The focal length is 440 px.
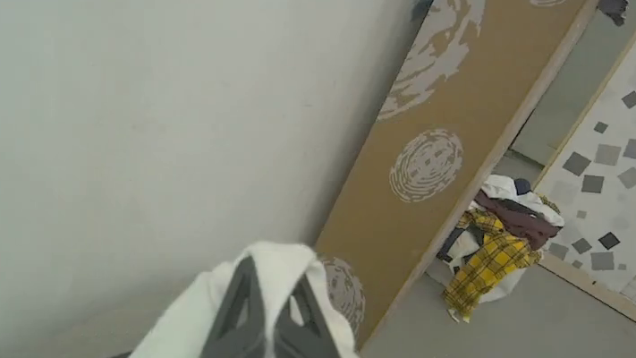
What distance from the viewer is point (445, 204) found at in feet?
2.971

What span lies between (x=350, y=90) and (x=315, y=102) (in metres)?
0.103

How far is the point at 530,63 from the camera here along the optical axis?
0.730m

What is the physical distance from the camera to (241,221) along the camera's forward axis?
32.05 inches

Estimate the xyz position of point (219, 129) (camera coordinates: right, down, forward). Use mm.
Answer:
(-140, -69, 617)

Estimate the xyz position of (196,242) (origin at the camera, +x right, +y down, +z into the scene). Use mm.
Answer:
(-206, 107, 725)

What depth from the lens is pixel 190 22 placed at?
481 millimetres

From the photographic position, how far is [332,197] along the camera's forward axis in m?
1.099

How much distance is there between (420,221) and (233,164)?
0.461 meters

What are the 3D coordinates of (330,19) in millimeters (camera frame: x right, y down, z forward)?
(16, -236, 673)

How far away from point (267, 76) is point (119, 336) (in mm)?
394

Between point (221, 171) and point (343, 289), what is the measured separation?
55.1 cm

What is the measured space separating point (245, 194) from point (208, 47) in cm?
30.9

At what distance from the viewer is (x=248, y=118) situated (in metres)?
0.656

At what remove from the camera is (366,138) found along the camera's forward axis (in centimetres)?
105.5

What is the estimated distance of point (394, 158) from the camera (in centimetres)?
94.6

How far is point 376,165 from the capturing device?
986mm
